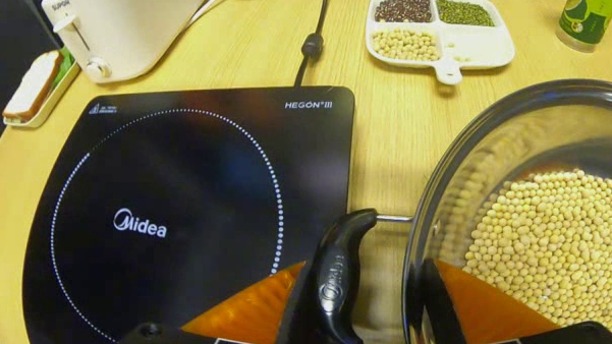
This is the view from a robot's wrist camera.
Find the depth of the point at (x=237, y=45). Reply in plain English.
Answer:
It's about 358 millimeters away.
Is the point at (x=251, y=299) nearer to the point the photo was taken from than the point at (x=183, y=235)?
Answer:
Yes.
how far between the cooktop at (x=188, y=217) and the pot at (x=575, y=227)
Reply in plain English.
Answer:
approx 244 millimeters
